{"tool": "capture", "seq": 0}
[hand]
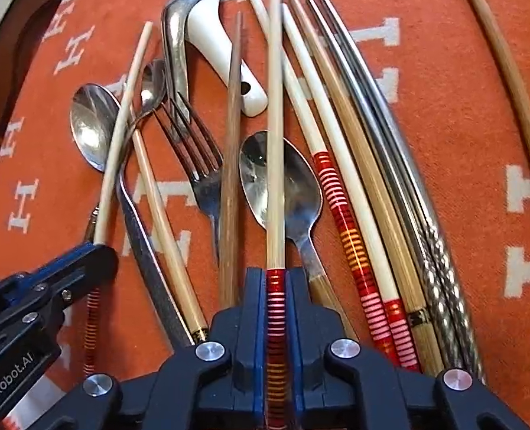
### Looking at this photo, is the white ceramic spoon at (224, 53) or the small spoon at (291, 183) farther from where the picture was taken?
The white ceramic spoon.

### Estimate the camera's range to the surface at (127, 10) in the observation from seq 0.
9.6 inches.

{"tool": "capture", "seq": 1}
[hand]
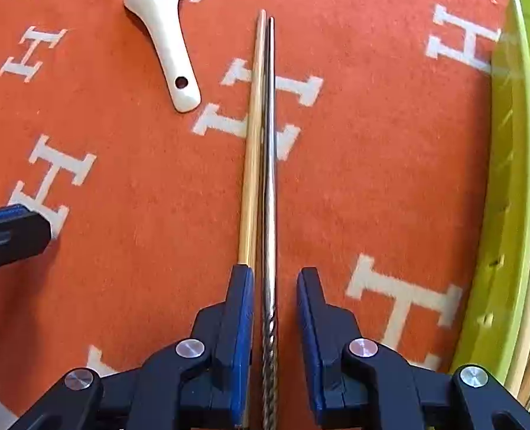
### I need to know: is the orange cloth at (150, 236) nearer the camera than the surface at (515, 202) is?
Nope.

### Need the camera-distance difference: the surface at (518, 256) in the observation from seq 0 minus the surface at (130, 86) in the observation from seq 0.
-3.8 inches.

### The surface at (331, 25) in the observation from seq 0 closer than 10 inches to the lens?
Yep.

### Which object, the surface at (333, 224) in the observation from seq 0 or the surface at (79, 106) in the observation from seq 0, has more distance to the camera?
The surface at (79, 106) in the observation from seq 0.

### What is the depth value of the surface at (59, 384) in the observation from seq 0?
7.4 inches.

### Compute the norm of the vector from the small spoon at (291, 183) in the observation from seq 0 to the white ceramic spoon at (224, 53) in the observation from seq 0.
3.1 inches.

